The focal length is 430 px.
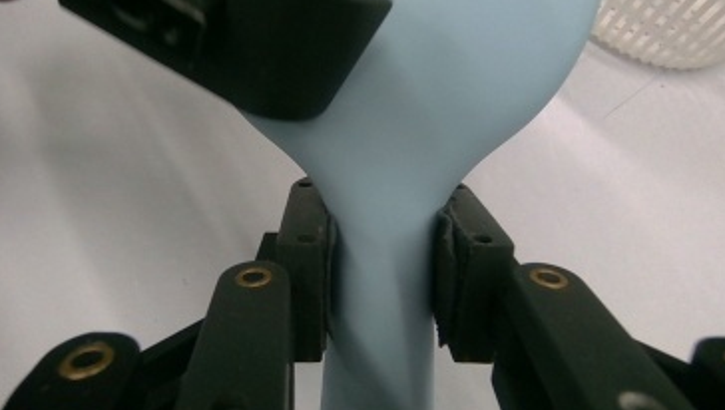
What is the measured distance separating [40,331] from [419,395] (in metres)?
0.14

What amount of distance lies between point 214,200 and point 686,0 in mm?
224

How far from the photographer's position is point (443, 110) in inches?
2.91

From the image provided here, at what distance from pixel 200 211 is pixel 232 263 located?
0.03 m

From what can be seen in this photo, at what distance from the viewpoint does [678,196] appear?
0.20 meters

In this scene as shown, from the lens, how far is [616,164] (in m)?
0.20

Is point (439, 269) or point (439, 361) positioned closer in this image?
point (439, 269)

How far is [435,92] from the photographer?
0.237 ft

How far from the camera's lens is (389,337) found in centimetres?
8.4

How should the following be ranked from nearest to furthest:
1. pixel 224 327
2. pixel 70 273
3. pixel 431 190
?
1. pixel 224 327
2. pixel 431 190
3. pixel 70 273

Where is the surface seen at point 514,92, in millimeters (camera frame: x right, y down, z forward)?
(26, -19, 74)

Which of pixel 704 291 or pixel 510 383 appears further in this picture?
pixel 704 291

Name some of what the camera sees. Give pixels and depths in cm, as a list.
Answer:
- narrow handle (379, 289): 8.4 cm

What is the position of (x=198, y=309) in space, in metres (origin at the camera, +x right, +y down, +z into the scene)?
(-0.060, 0.038, 0.154)

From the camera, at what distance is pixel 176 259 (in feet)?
0.53

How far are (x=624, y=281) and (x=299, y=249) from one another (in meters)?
0.16

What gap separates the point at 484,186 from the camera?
0.19 meters

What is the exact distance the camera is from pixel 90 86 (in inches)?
7.54
